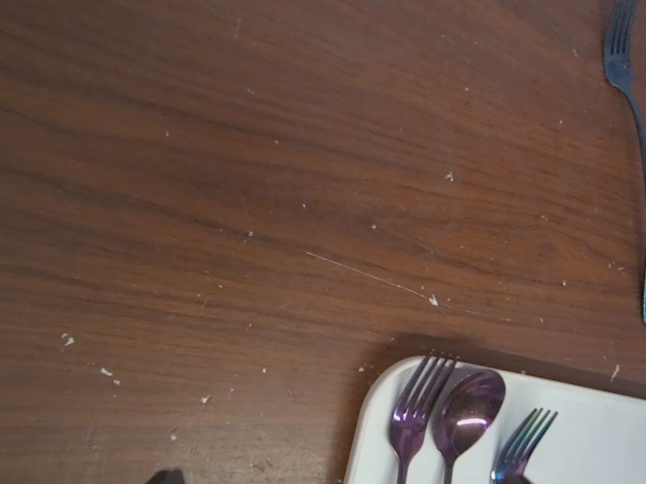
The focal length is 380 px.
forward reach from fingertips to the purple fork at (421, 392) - 9.9cm.
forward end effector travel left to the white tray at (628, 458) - 13.3cm.
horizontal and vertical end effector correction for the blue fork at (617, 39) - Right by 21.4cm, then up by 9.5cm.
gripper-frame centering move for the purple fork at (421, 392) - Right by 4.8cm, then down by 7.6cm.
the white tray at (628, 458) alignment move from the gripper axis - Right by 22.5cm, then down by 17.5cm.
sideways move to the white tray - Right by 22.5cm.
